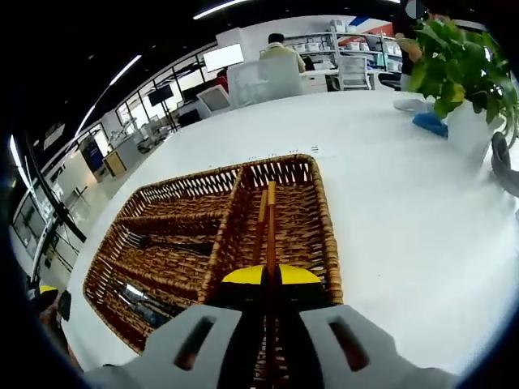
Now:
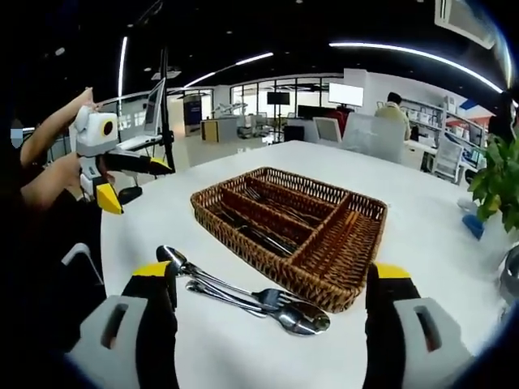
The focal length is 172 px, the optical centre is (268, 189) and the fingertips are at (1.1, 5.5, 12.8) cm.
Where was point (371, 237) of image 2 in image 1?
[313, 221]
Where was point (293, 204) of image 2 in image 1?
[179, 229]
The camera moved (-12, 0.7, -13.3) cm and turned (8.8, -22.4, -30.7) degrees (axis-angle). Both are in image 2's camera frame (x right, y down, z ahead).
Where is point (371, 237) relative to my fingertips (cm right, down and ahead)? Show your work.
Match in image 1: (313, 221)
Lens distortion: too large to triangulate
Depth ≈ 28.2 cm
Right of the camera ≈ 20.0 cm
Down from the camera ≈ 9.5 cm
From the fingertips = (right, down, depth) − fingertips = (20.0, 9.5, 28.2) − (1.1, 5.5, 12.8) = (18.9, 4.0, 15.4) cm
Between the fingers? no
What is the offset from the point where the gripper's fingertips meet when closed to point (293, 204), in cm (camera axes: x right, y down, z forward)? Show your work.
Match in image 1: (179, 229)
Lens distortion: too large to triangulate
Depth ≈ 37.9 cm
Right of the camera = (x − centre x) × depth ÷ focal length = (293 − 268) × 37.9 ÷ 172 = 5.5 cm
Down from the camera = (y − centre y) × depth ÷ focal length = (204 − 189) × 37.9 ÷ 172 = 3.3 cm
From the fingertips = (right, down, depth) − fingertips = (5.5, 3.3, 37.9) − (1.1, 5.5, 12.8) = (4.4, -2.2, 25.1) cm
Between the fingers? no
